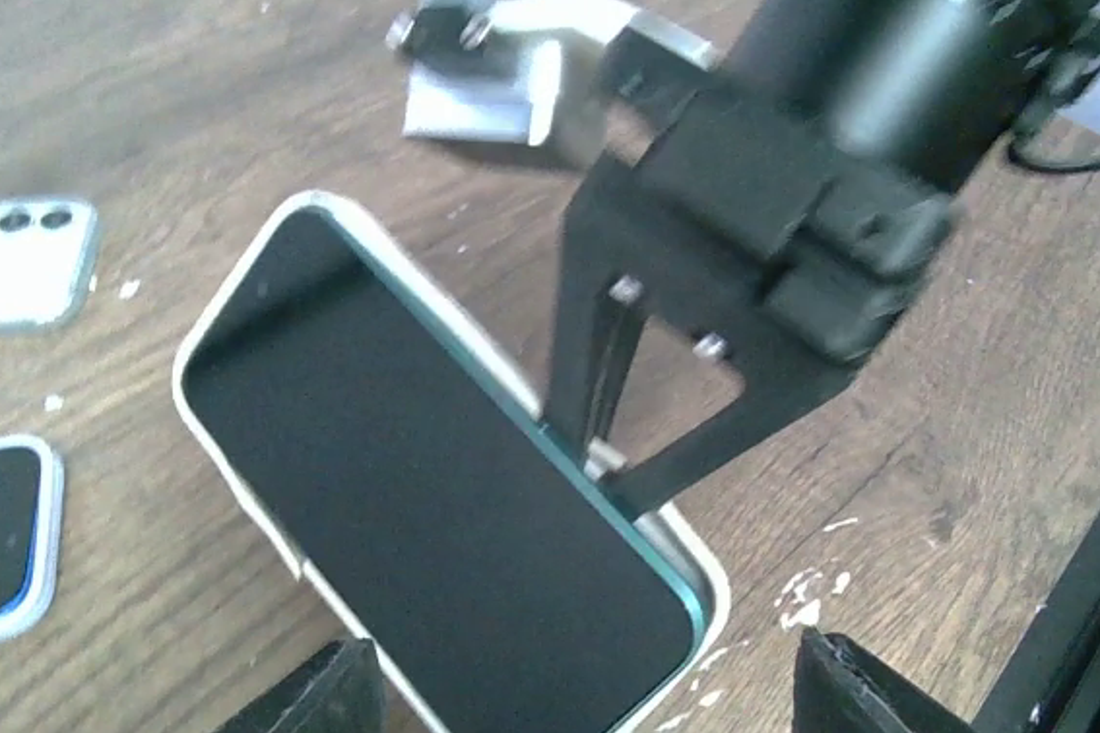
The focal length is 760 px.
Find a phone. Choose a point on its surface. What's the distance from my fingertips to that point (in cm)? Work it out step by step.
Where the fingertips would meet: pixel (588, 683), depth ≈ 9.5 cm
Phone: pixel (375, 433), depth ≈ 18.3 cm
Ahead = object depth − fingertip depth = 18.3 − 9.5 = 8.8 cm
Right of the fingertips ≈ -5.1 cm
Down from the fingertips ≈ -2.8 cm
Distance = √(ahead² + right² + down²) = √(8.8² + (-5.1)² + (-2.8)²) = 10.5 cm
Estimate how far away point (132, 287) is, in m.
0.34
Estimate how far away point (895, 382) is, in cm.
34.2
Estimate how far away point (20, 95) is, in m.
0.41
